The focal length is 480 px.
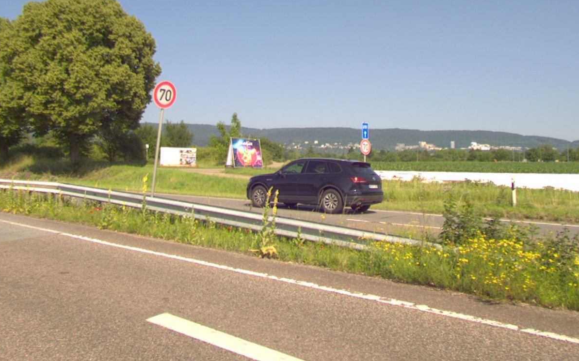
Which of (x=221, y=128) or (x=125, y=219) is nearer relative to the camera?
(x=125, y=219)

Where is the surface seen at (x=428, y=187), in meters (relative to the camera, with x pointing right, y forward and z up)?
(3.94, 14.05, -0.18)

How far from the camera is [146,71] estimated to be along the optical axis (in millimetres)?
42148

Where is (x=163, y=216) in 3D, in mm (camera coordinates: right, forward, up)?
(-2458, 9346, -672)

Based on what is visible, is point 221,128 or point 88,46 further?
point 221,128

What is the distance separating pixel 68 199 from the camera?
1222cm

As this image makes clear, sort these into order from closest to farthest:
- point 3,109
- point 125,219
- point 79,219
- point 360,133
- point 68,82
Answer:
1. point 125,219
2. point 79,219
3. point 360,133
4. point 68,82
5. point 3,109

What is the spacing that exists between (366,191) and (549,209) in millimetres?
5615

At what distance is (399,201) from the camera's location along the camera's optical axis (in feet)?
44.0

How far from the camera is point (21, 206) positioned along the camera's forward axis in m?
13.0

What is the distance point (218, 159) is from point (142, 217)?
47321 mm

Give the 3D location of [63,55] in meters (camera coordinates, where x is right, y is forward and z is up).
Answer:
(-18.61, 38.29, 9.93)

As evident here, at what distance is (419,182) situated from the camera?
1357cm

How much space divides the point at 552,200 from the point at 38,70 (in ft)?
116

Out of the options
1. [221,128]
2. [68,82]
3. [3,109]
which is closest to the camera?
[68,82]

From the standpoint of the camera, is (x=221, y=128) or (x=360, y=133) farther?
(x=221, y=128)

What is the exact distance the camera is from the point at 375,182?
13820 millimetres

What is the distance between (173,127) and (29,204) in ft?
190

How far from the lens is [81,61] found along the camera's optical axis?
36200 mm

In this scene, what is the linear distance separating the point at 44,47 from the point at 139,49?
7.65m

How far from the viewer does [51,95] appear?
3529 cm

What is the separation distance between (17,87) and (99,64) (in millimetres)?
6716

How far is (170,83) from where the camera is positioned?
1042cm
